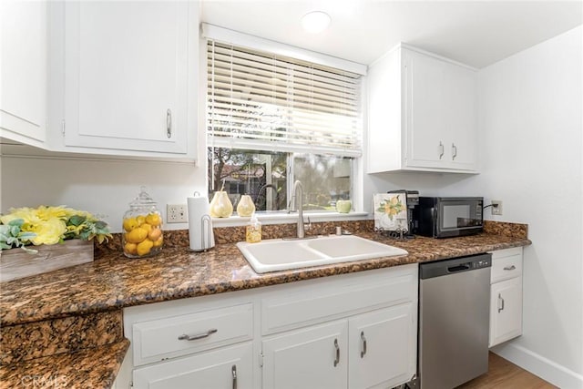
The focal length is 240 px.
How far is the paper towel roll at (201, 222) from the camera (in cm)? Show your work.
Edges: (197, 192), (200, 251)
Actual span ≈ 32.2 cm
Span in pixels = sqrt((200 - 197)^2 + (251 - 192)^2) = 59 px
Distance = focal length * actual span / span in pixels = 240 * 32.2 / 59 = 131.0 cm
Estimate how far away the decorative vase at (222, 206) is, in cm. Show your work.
Edges: (221, 190), (221, 218)
Actual span ≈ 17.4 cm
Span in pixels = 218 - 190 = 28 px
Distance = focal length * actual span / span in pixels = 240 * 17.4 / 28 = 149.1 cm
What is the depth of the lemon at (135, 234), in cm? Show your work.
Edges: (128, 241), (147, 229)
Actual span ≈ 11.1 cm
Span in pixels = sqrt((147 - 128)^2 + (241 - 229)^2) = 22 px
Distance = focal length * actual span / span in pixels = 240 * 11.1 / 22 = 121.1 cm
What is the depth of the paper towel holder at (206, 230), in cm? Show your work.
Edges: (205, 214), (207, 249)
Actual span ≈ 19.7 cm
Span in pixels = sqrt((207 - 205)^2 + (249 - 214)^2) = 35 px
Distance = focal length * actual span / span in pixels = 240 * 19.7 / 35 = 135.1 cm
